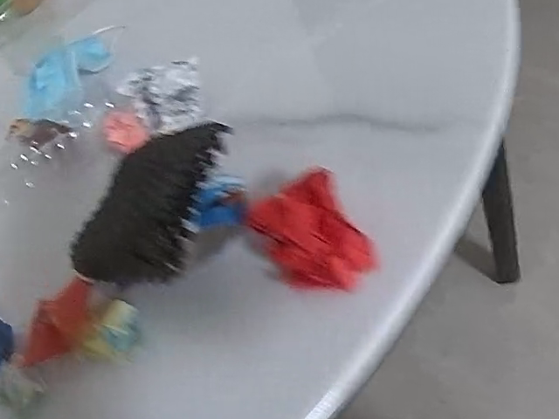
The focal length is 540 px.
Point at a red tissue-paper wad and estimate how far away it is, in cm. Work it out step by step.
Pixel: (314, 244)
Edge pixels: (282, 187), (344, 289)
Size in the image = sqrt((344 - 282)**2 + (289 - 187)**2) = 119 px
Physical size ~ 6.3 cm
Depth = focal length * physical size / size in the image = 540 * 6.3 / 119 = 28.6 cm
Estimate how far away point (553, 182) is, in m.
1.175
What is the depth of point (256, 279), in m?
0.303
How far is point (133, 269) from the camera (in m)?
0.269
